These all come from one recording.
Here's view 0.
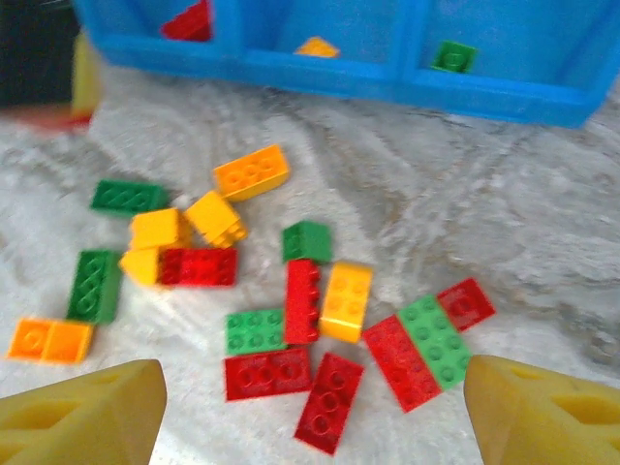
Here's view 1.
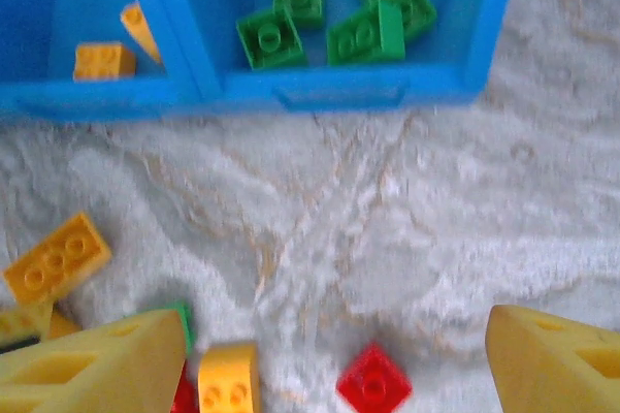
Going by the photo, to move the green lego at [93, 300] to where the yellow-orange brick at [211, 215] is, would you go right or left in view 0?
right
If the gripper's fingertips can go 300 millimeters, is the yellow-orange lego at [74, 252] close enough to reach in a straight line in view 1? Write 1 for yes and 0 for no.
1
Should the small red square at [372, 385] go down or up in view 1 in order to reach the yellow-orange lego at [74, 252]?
up
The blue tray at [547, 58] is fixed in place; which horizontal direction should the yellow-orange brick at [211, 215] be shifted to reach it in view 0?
right
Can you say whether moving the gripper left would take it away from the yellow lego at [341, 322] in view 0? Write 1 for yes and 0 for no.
1
